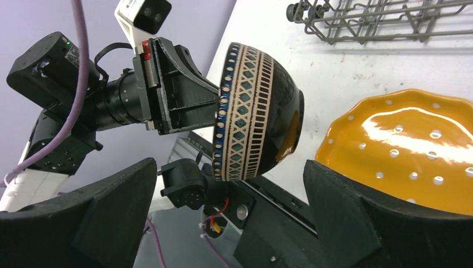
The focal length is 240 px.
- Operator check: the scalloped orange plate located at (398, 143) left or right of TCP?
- For the scalloped orange plate, it's right.
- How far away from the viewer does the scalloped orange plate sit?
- About 28.4cm.
